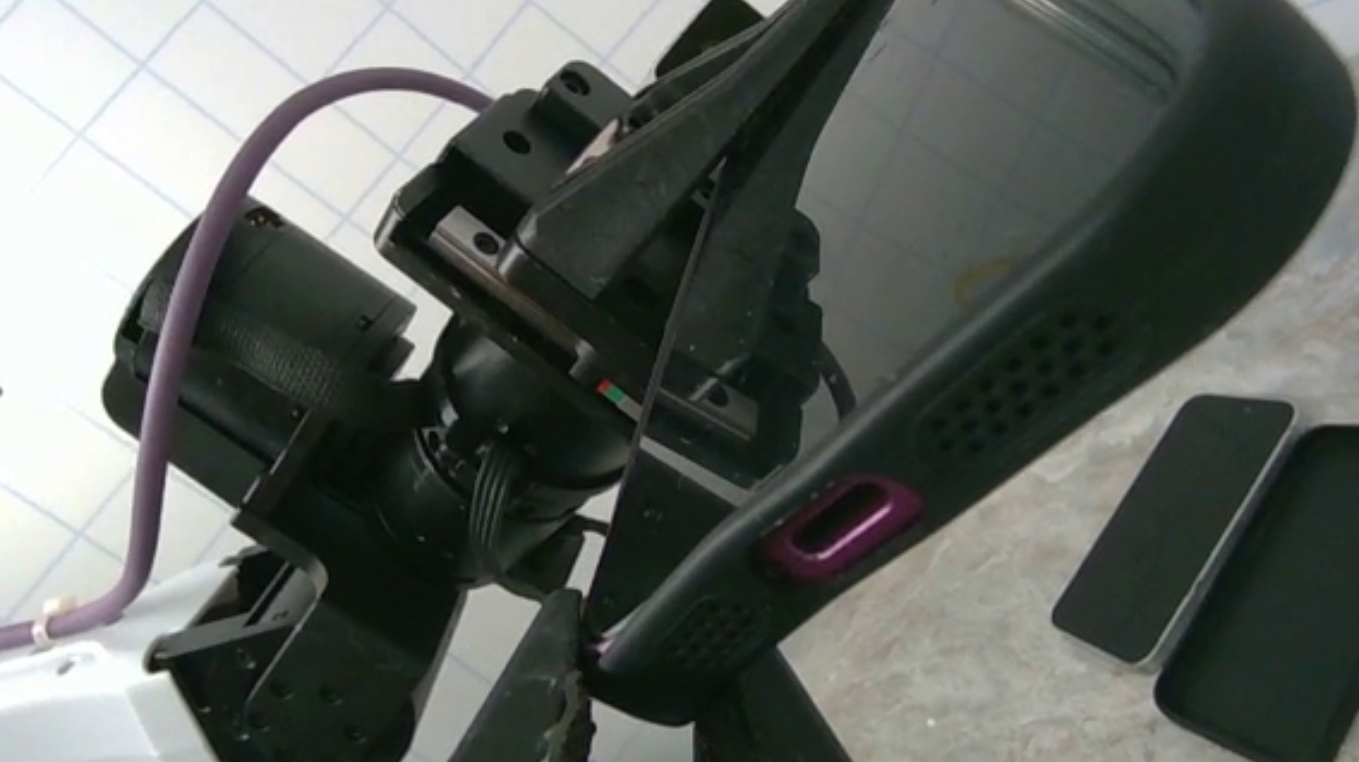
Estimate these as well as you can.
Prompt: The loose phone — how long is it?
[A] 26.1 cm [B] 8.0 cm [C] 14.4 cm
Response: C

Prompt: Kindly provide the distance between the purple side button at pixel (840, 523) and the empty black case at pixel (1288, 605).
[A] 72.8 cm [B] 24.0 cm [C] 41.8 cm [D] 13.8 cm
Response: C

